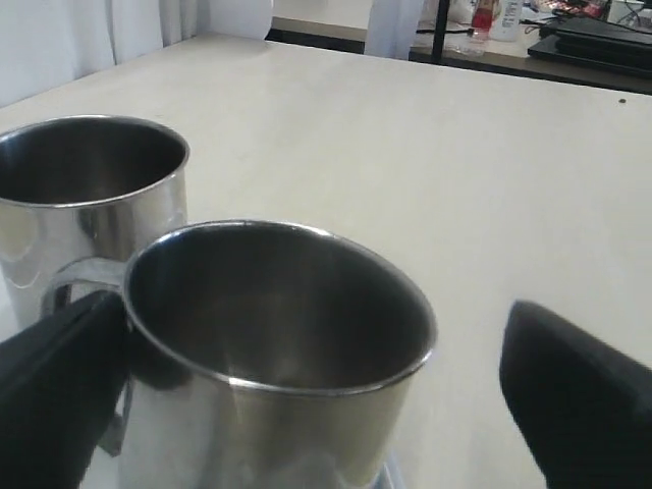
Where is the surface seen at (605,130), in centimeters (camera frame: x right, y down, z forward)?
(29.5, -9.5, 53.1)

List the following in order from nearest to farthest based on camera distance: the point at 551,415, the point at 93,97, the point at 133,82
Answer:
the point at 551,415, the point at 93,97, the point at 133,82

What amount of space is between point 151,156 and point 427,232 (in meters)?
0.18

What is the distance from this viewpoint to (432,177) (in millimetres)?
402

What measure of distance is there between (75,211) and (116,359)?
0.278ft

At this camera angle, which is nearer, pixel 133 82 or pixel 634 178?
pixel 634 178

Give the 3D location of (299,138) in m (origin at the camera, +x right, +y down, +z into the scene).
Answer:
(-0.023, -0.076, 0.455)

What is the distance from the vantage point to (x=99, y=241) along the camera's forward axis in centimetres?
18.6

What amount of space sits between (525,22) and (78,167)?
1.28 metres

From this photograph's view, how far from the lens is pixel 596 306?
0.905 ft

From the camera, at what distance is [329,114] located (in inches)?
20.30

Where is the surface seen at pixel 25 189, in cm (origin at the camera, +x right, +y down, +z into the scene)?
(-12.5, -1.3, 21.3)

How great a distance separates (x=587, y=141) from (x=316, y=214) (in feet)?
1.05

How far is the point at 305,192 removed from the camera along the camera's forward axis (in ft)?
1.20

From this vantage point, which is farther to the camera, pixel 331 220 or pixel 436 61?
pixel 436 61

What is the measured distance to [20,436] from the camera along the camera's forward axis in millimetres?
79

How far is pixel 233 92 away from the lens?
0.56 metres

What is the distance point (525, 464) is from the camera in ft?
0.62

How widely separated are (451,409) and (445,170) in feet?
0.80

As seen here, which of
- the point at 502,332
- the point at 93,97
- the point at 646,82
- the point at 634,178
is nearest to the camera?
the point at 502,332

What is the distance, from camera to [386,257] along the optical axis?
300mm

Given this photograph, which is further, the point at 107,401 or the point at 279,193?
the point at 279,193

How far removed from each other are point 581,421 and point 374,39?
0.93 m
